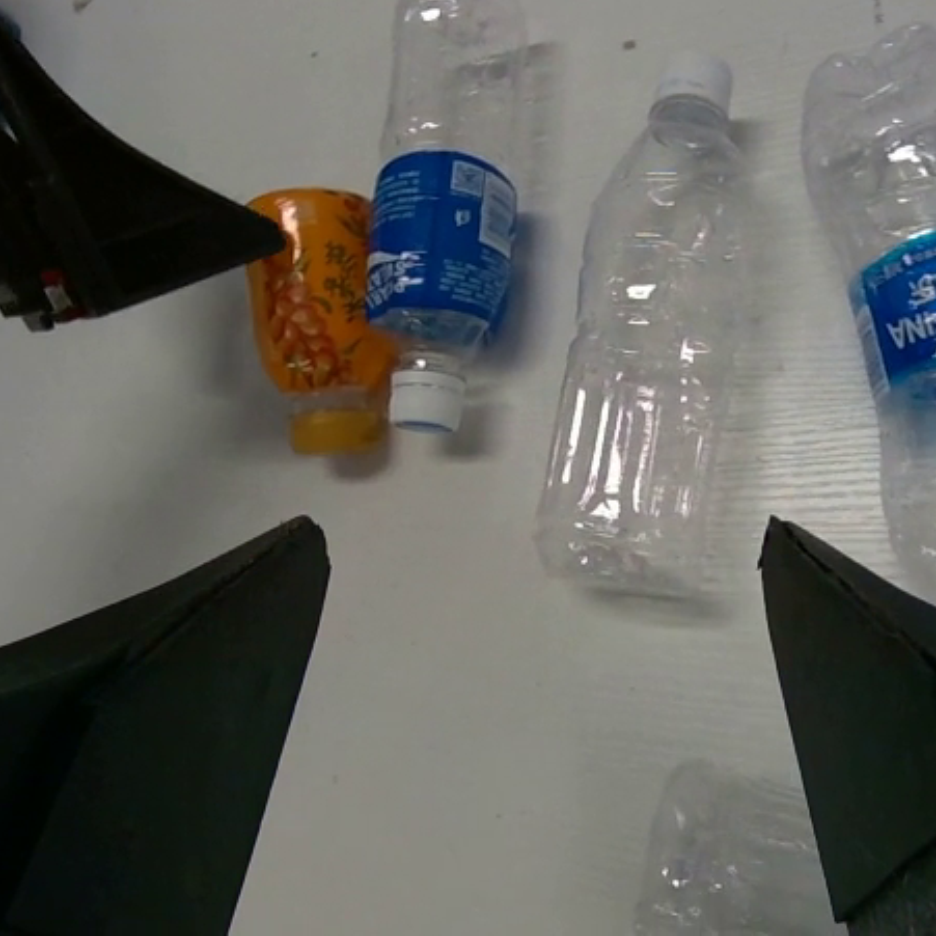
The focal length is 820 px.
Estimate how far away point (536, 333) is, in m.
0.374
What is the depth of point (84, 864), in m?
0.077
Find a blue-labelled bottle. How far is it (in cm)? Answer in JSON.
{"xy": [445, 198], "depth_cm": 33.8}
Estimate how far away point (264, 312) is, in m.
0.360
